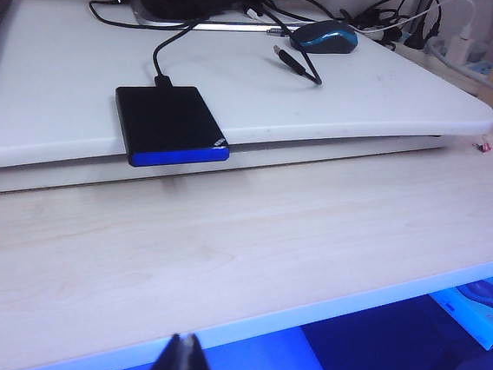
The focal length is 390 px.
> What is the depth gap between the gripper fingertips and the white riser @ x=50, y=89, along the approach direction only? Report lengths in cm.
30.1
> Can you confirm the white riser @ x=50, y=89 lies to the right of the end effector? Reply YES or NO.
NO
